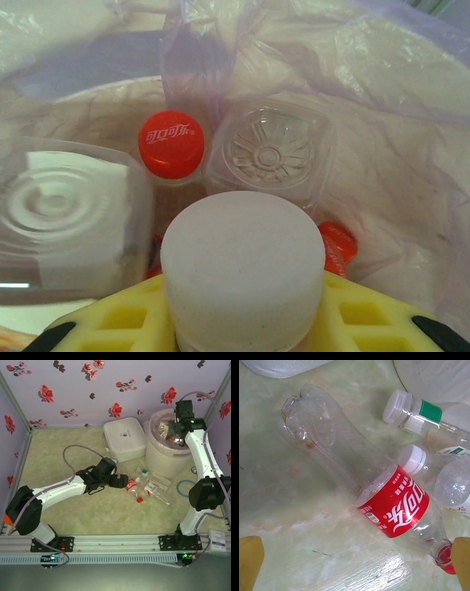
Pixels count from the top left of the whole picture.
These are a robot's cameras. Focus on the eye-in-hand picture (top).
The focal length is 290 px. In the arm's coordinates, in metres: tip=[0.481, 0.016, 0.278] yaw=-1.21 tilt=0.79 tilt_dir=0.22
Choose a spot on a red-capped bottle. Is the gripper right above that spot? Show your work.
Red-capped bottle: pixel (171, 142)
Spot straight below the gripper: (242, 288)
Gap right in the image: about -0.027 m
Gap up in the image: about 0.061 m
Image right, in the arm's axes = (cos(yaw), sin(yaw)) = (cos(-1.21), sin(-1.21)) = (0.353, -0.936)
Image up, in the arm's axes = (-sin(yaw), cos(yaw)) = (0.936, 0.353)
Move = gap right * image right + gap up * image up = -0.027 * (0.353, -0.936) + 0.061 * (0.936, 0.353) = (0.048, 0.047) m
New position = tip + move = (0.481, 0.016) + (0.048, 0.047) = (0.529, 0.063) m
Distance to move = sqrt(0.048^2 + 0.047^2) = 0.067 m
Lined up (within 0.02 m)? 0.067 >= 0.02, so no
